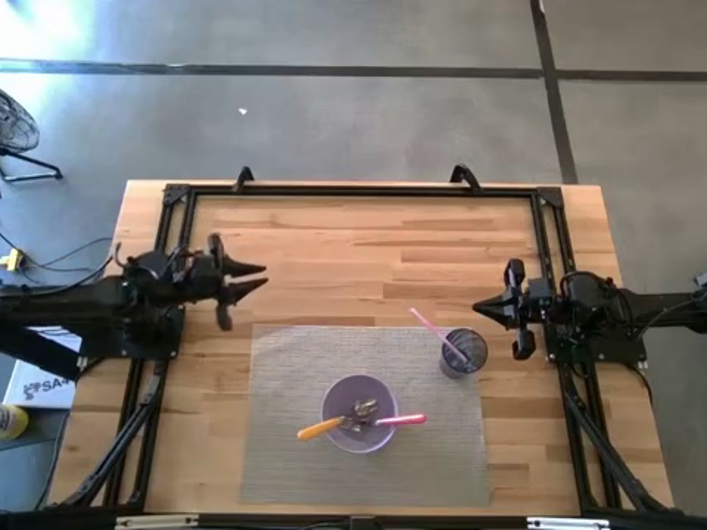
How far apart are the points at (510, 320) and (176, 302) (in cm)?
61.3
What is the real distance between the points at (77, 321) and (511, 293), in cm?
81.0
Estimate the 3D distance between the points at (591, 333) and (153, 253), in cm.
81.9
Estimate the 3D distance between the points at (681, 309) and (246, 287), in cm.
79.7
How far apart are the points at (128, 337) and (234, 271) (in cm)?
26.1
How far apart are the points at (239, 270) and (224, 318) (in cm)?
10.8
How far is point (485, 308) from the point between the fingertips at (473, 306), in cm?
2.3
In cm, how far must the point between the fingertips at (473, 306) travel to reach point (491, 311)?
3.4
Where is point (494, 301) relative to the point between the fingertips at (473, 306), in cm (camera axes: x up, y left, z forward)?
1.2, -3.7, -0.8
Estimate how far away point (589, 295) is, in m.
0.785
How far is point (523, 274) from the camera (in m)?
0.889
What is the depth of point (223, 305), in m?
0.829
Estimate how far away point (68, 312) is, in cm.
86.5
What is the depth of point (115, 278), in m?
0.833
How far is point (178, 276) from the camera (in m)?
0.849
